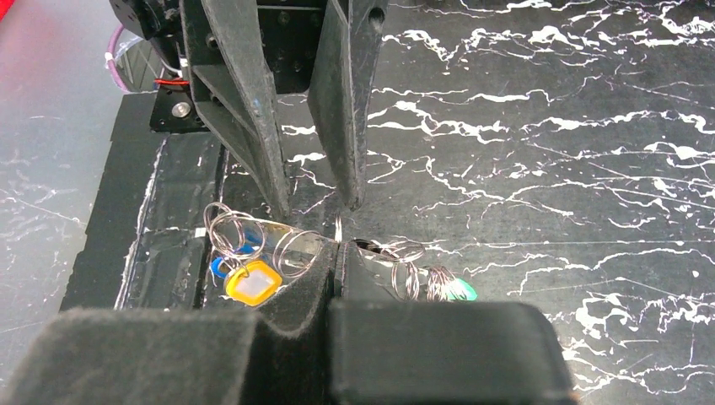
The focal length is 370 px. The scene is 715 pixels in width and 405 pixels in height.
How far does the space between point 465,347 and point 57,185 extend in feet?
1.523

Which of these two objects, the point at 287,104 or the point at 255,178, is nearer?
the point at 255,178

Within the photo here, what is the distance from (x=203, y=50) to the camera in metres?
0.157

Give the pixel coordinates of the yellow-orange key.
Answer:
[251, 283]

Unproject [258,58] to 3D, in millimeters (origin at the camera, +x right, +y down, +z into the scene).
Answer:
(-36, -54, 132)

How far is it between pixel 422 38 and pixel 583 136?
20.6cm

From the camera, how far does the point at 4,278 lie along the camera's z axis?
1.085 ft

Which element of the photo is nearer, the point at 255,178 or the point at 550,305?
the point at 255,178

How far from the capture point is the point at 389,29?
17.13 inches

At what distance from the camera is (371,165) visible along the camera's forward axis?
35.9 centimetres

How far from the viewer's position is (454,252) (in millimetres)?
318

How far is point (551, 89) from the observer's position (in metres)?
0.385

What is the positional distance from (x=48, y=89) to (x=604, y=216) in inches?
24.15

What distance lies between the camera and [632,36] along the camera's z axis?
0.410 metres

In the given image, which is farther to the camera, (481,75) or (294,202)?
(481,75)

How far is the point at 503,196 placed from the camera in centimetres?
33.7

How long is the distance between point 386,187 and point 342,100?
0.665ft

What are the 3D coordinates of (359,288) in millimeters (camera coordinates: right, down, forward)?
(0, 21, 92)

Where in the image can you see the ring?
(338, 226)
